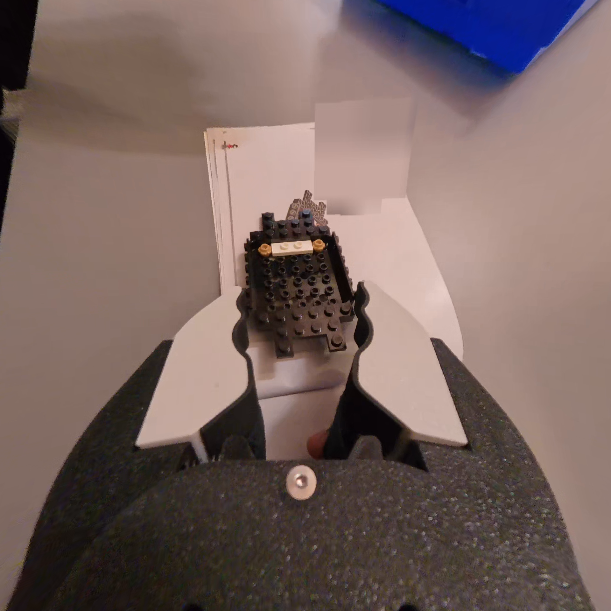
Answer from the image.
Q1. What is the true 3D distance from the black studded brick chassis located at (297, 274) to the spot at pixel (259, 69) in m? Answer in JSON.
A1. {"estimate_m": 0.184}

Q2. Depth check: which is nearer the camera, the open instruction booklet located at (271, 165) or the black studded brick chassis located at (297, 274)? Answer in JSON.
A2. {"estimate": "black studded brick chassis"}

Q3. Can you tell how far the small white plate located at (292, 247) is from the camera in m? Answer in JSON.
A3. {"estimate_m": 0.150}

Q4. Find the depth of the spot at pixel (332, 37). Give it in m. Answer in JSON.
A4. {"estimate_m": 0.222}

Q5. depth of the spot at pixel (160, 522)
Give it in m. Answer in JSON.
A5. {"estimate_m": 0.045}

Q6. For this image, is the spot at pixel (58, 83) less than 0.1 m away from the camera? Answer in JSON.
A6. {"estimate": false}

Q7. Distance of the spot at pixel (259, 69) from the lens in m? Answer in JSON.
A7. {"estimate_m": 0.205}

